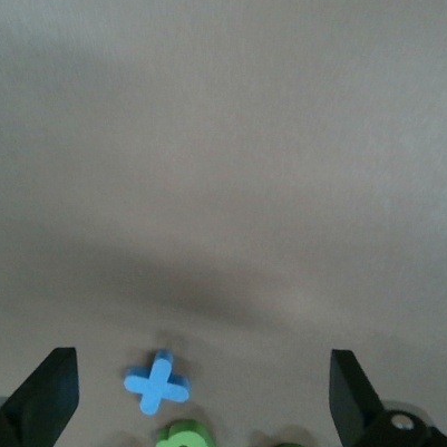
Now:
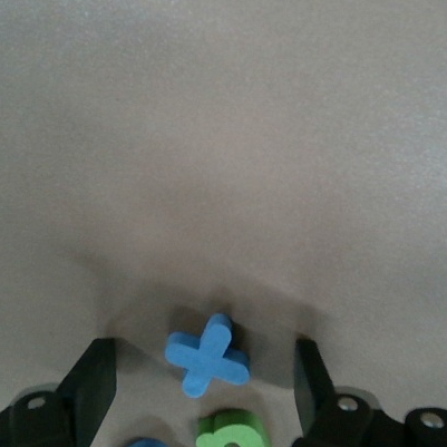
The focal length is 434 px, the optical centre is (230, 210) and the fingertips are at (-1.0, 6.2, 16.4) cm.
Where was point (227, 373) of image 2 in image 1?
[172, 394]
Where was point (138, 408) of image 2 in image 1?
[111, 427]
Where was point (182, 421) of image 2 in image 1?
[145, 433]
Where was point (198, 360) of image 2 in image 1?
[150, 386]
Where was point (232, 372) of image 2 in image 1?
[176, 393]
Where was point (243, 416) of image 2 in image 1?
[190, 424]
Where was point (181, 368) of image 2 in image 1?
[138, 393]
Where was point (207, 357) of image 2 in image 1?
[156, 383]
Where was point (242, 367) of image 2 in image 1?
[182, 388]
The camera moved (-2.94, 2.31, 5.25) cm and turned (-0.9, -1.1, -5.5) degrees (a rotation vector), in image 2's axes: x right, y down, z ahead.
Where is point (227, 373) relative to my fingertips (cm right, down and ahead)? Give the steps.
Same point in image 1: (172, 394)
Lens distortion: small
With the camera's turn undone = (172, 394) rotated by (0.9, 1.1, 5.5) degrees = (164, 380)
Disparity in x = 164 − 227 = -63 px
Pixels from centre = 164 − 230 = -66 px
Depth = (focal length × move right − pixels from centre × move ahead) / disparity = (434 × (-2.94) − (-66) × 5.25) / (-63) = (-1275.96 − (-346.5)) / (-63) = -929.46 / (-63) = 14.8 cm
Right of the camera = (x − centre x) × depth / focal length = (227 − 230) × 14.8 / 434 = -0.1 cm
Down from the camera = (y − centre y) × depth / focal length = (373 − 210) × 14.8 / 434 = 5.6 cm
From the fingertips = (right, down, depth) − fingertips = (-0.1, 5.6, 14.8) − (-1.0, 6.2, 16.4) = (0.9, -0.6, -1.6) cm
Between the fingers? yes
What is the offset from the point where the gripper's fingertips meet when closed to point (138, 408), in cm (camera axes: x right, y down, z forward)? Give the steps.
Same point in image 1: (111, 427)
Lens distortion: small
With the camera's turn undone = (111, 427) rotated by (0.9, 1.1, 5.5) degrees = (101, 406)
Disparity in x = 101 − 138 = -37 px
Pixels from centre = 101 − 230 = -129 px
Depth = (focal length × move right − pixels from centre × move ahead) / disparity = (434 × (-2.94) − (-129) × 5.25) / (-37) = (-1275.96 − (-677.25)) / (-37) = -598.71 / (-37) = 16.2 cm
Right of the camera = (x − centre x) × depth / focal length = (138 − 230) × 16.2 / 434 = -3.4 cm
Down from the camera = (y − centre y) × depth / focal length = (408 − 210) × 16.2 / 434 = 7.4 cm
From the fingertips = (right, down, depth) − fingertips = (-3.4, 7.4, 16.2) − (-1.0, 6.2, 16.4) = (-2.4, 1.2, -0.2) cm
Between the fingers? maybe
